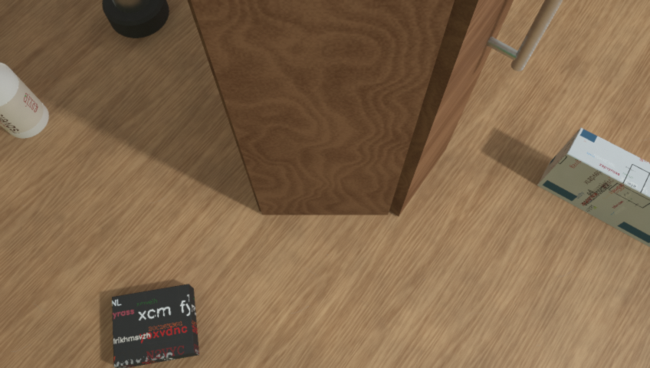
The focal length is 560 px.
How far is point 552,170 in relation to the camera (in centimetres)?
64.1

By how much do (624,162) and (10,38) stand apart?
79.7 centimetres

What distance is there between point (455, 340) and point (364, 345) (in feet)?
0.332

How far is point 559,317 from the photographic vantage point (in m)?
0.625

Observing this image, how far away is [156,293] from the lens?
2.003 feet

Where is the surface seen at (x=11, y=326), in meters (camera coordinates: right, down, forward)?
(-0.351, 0.160, 0.624)

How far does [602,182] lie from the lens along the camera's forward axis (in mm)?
606

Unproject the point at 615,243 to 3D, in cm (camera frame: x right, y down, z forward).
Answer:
(34.3, 7.0, 65.7)

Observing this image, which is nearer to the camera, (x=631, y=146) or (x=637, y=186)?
(x=637, y=186)

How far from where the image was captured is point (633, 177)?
588mm

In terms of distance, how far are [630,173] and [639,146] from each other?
0.465ft

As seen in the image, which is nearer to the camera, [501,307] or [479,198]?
[501,307]

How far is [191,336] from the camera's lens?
0.593m

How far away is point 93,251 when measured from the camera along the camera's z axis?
0.656m

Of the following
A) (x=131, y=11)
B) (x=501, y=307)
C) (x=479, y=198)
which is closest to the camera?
(x=501, y=307)

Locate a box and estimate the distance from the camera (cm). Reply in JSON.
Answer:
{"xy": [154, 326], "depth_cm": 59.7}

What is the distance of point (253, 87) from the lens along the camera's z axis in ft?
1.335

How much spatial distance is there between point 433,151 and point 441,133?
0.036 metres
